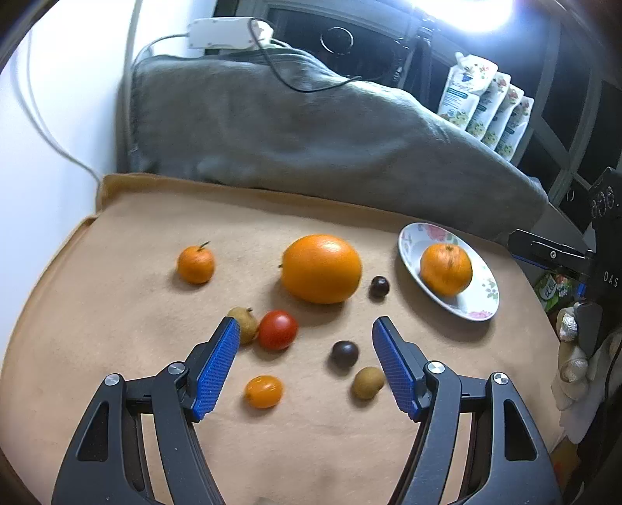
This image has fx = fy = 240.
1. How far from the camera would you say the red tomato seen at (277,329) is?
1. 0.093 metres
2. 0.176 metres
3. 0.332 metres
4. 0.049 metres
2. 0.176 metres
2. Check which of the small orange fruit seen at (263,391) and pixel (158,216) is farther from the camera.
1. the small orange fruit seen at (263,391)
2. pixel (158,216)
2. pixel (158,216)
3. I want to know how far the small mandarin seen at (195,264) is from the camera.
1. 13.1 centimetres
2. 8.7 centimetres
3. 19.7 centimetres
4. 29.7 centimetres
3. 19.7 centimetres
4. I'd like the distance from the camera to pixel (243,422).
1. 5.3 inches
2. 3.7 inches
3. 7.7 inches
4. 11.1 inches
1. 5.3 inches
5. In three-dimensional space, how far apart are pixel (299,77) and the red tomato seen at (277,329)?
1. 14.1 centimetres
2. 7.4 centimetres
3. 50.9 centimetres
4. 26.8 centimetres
4. 26.8 centimetres
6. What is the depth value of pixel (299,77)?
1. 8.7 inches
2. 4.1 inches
1. 8.7 inches
